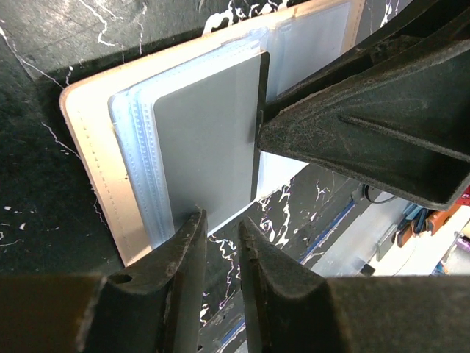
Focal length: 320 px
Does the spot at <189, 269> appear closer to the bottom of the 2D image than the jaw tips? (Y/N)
Y.
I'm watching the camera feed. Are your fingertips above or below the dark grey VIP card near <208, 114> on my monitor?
The fingertips appear below the dark grey VIP card near <208, 114> in the shot.
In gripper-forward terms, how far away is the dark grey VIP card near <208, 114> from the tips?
Measured along the approach axis, the fingertips are short of the dark grey VIP card near <208, 114> by 1.8 centimetres.
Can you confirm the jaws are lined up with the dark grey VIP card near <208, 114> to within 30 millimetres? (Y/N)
N
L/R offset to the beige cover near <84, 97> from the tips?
The TCP must translate sideways to align with the beige cover near <84, 97>, by 3.8 centimetres left.
